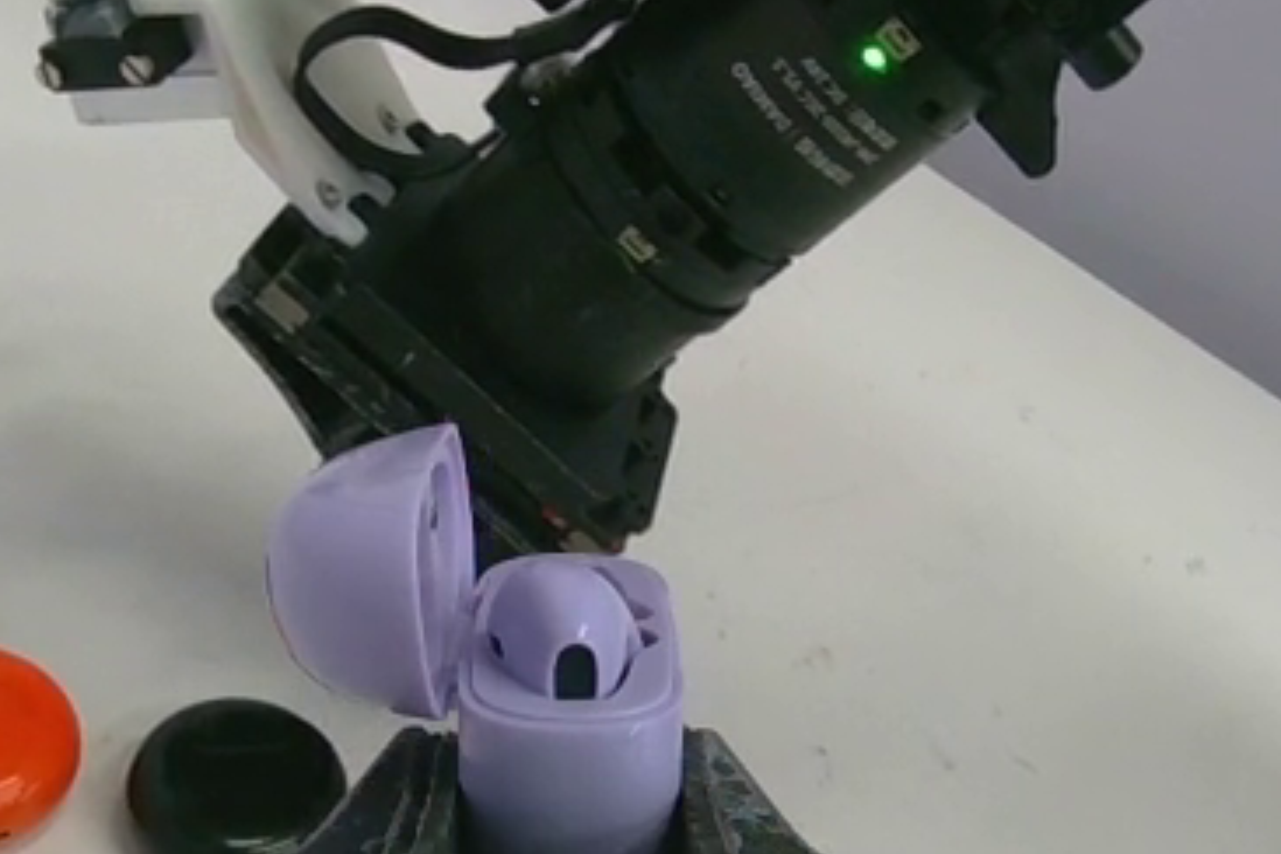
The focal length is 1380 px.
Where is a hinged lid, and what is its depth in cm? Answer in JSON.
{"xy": [369, 565], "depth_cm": 11.8}
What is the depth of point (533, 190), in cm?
25.5
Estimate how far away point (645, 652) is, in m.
0.125
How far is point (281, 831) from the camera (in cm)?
29.5
